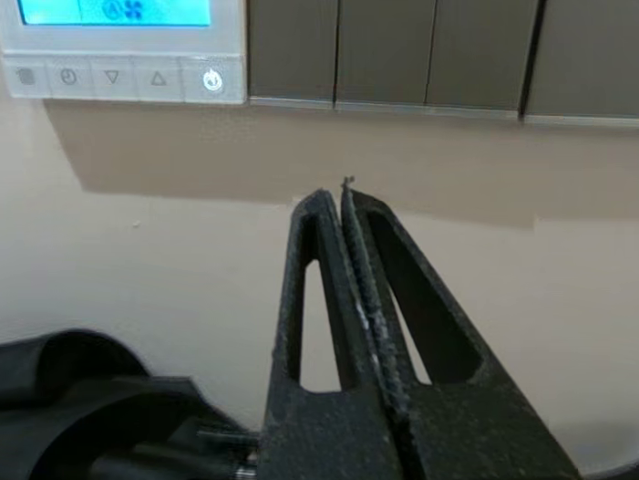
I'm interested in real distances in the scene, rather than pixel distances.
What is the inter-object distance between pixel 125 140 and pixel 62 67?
39 mm

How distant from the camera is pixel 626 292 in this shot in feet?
0.775

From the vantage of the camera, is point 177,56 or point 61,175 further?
point 61,175

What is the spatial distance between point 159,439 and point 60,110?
0.454 ft

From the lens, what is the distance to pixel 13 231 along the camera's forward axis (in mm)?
247

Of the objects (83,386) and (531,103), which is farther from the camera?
(83,386)

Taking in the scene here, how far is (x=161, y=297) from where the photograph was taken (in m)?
0.259

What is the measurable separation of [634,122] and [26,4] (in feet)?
0.645

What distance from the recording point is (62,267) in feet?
0.837

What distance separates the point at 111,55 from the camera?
18.8cm

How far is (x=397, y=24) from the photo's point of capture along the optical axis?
17.8 cm

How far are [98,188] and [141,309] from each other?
6.2cm

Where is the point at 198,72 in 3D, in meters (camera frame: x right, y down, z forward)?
(-0.040, -0.055, 0.189)

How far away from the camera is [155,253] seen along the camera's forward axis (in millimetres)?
247

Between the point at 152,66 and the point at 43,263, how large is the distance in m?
0.119

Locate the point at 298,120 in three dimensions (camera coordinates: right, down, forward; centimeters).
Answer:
(-0.9, -4.4, 21.3)

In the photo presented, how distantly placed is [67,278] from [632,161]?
0.759ft

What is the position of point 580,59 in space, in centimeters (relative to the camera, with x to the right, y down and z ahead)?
(7.6, -5.3, 17.9)

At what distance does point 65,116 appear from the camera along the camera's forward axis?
218mm

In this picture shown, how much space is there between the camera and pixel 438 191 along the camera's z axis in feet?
0.730

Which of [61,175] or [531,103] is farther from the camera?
[61,175]
